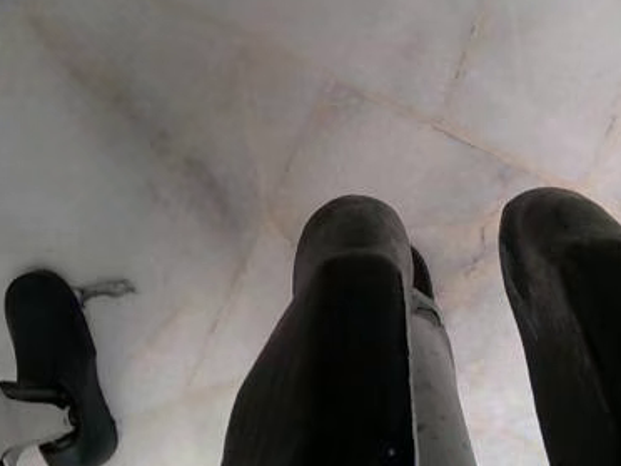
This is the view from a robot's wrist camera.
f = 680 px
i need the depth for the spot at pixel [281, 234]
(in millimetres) Its depth is about 650 millimetres.
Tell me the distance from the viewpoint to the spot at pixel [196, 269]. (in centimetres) It's roughly 66.3 centimetres from the lens.
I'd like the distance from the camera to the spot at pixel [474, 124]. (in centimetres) 61.8 centimetres.
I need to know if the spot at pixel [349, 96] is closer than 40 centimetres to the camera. No
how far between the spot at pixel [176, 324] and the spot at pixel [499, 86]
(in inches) My estimate is 15.2 inches.
